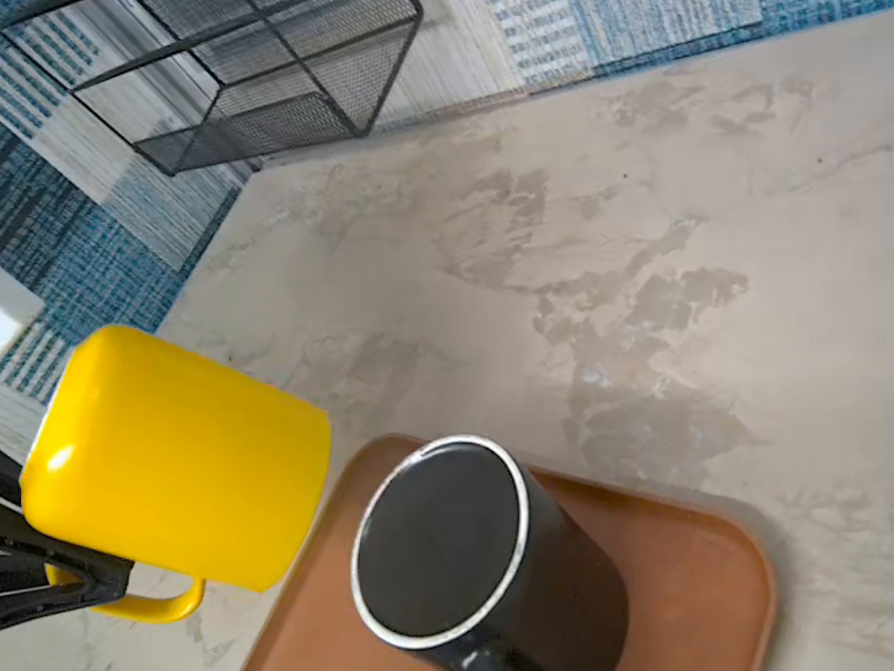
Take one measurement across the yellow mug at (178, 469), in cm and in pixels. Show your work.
True span ≈ 12.0 cm
Edges: (116, 616), (224, 365)
Apparent span = √((224 − 116)² + (616 − 365)²) = 273 px
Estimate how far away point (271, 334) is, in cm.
60.1
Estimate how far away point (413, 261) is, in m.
0.533
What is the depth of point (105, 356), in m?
0.243
